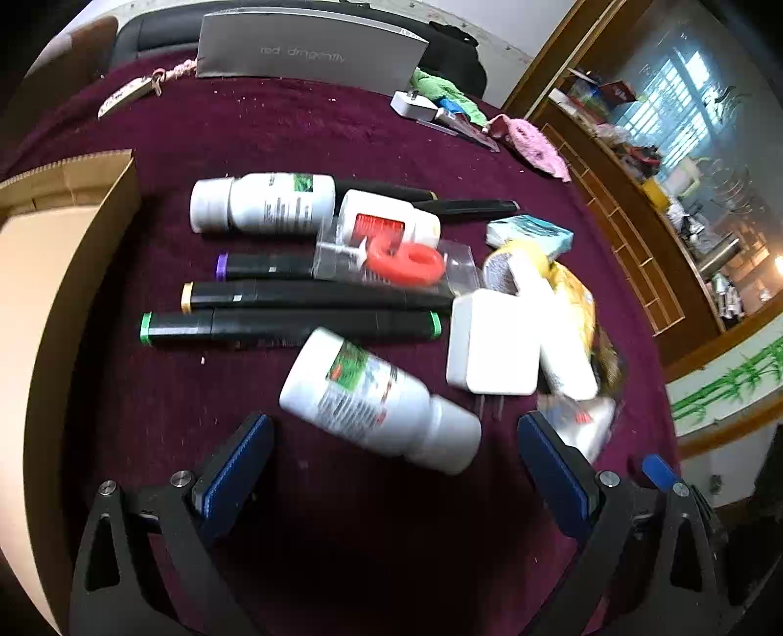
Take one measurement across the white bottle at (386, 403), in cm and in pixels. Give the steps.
Actual size ≈ 3.4 cm
Edges: (363, 447), (404, 372)
Size in the image = √((404 − 363)² + (447 − 372)²) = 85 px
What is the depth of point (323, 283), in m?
0.136
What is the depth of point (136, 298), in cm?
11.2
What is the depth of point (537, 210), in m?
0.305
